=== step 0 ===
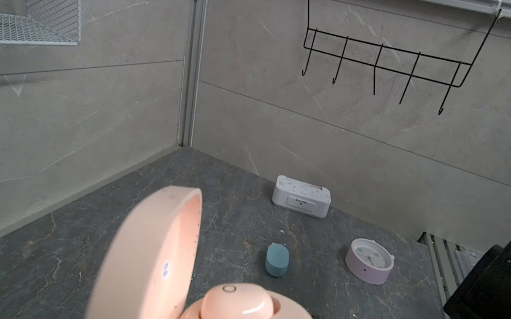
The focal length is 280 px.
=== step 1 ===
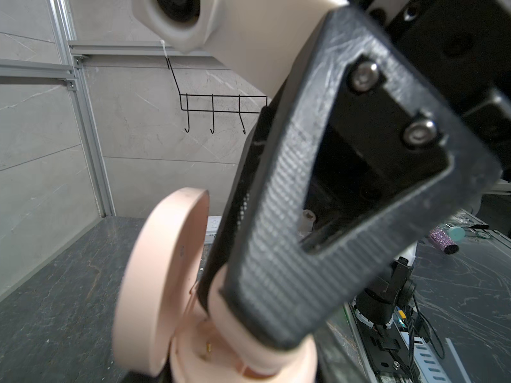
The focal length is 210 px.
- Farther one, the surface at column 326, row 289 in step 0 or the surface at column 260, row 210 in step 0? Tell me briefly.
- The surface at column 260, row 210 in step 0 is deeper.
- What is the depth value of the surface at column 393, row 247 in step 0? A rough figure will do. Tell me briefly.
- Approximately 65 cm.
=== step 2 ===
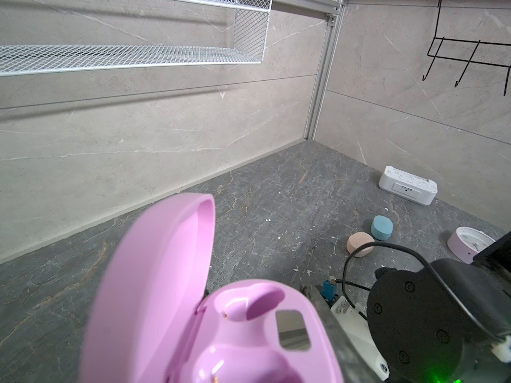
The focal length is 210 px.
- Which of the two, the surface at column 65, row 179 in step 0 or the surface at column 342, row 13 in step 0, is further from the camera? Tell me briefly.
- Farther: the surface at column 342, row 13 in step 0
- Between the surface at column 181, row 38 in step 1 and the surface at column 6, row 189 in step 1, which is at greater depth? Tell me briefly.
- the surface at column 6, row 189 in step 1
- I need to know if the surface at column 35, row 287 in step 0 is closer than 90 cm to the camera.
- Yep
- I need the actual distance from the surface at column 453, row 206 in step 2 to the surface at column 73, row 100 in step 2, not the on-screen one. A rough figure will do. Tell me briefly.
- 93 cm
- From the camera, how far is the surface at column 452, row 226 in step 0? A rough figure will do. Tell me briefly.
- The camera is 72 cm from the surface at column 452, row 226 in step 0.
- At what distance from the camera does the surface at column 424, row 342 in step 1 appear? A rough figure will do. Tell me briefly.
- Around 41 cm.
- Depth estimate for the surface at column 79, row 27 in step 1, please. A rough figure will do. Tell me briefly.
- About 55 cm.
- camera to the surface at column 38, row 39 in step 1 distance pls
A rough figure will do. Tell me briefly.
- About 48 cm.
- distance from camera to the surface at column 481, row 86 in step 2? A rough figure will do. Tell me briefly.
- Somewhere near 53 cm.
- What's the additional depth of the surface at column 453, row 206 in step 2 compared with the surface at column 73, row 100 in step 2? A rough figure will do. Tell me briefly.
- Estimated 25 cm.
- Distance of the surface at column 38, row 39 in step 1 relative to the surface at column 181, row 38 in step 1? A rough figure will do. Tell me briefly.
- Estimated: 70 cm.
